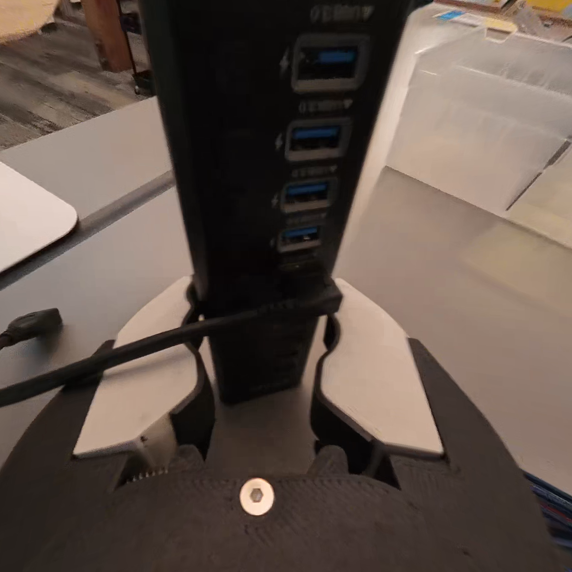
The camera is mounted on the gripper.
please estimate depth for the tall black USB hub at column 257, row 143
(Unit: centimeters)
6.7 cm
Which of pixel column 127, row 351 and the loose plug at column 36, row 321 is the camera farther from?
The loose plug at column 36, row 321
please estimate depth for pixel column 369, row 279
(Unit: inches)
9.3 in
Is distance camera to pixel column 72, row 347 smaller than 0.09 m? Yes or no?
No
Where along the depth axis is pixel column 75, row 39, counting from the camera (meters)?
2.728 m
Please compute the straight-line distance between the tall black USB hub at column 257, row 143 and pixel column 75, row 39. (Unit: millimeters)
4091 mm
